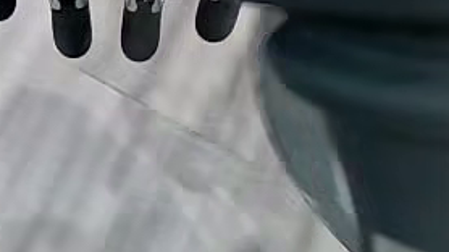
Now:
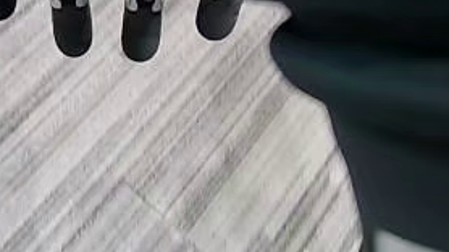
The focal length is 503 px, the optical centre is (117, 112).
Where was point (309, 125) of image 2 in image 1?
out of view
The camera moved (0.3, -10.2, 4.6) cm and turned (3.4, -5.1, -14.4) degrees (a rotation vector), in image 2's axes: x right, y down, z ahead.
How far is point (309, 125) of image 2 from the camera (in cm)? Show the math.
Same point in image 1: out of view, so can't triangulate
Estimated depth ≈ 68.1 cm
